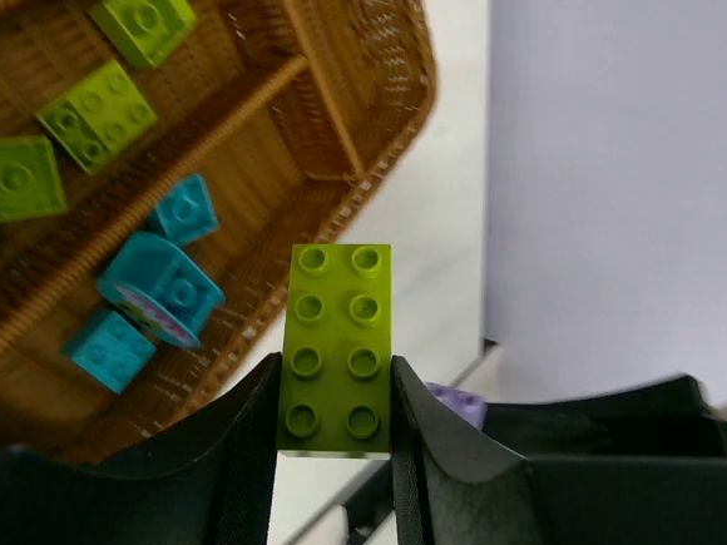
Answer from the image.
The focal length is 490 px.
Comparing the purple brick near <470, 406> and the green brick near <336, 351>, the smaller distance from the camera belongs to the green brick.
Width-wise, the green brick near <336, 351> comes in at 3.1 centimeters.
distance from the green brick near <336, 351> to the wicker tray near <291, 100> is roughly 22.9 centimeters
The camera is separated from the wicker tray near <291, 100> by 31.5 centimeters.
